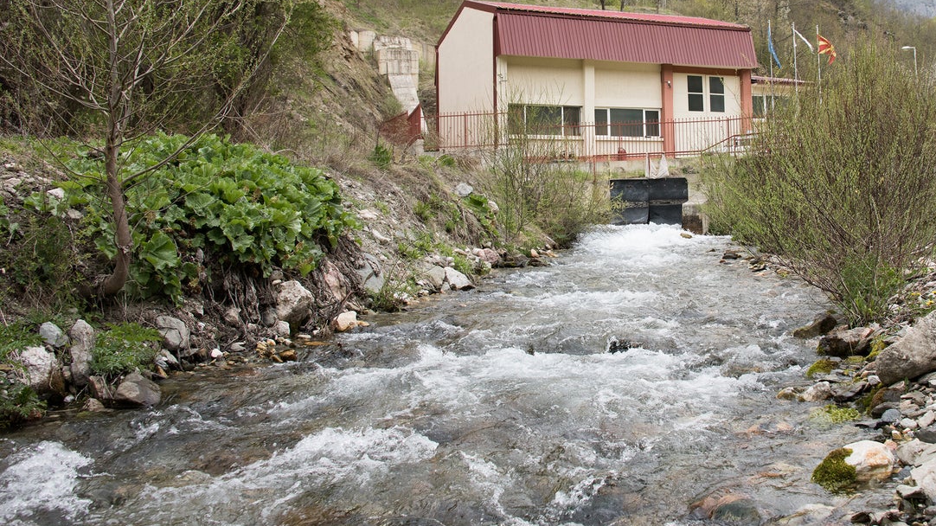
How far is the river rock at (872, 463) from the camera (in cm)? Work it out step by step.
Endpoints: (844, 461), (895, 460)
Real size ≈ 29.2 cm
Size in pixels = √((895 − 844)² + (461 − 460)²) = 51 px
Focal length ≈ 720 px
Depth = focal length × real size ÷ size in pixels = 720 × 29.2 ÷ 51 = 412.2 cm
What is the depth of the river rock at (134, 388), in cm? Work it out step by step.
Endpoints: (113, 394), (161, 394)
Real size ≈ 37.2 cm
Size in pixels = 161 − 113 = 48 px
Depth = focal length × real size ÷ size in pixels = 720 × 37.2 ÷ 48 = 558.0 cm
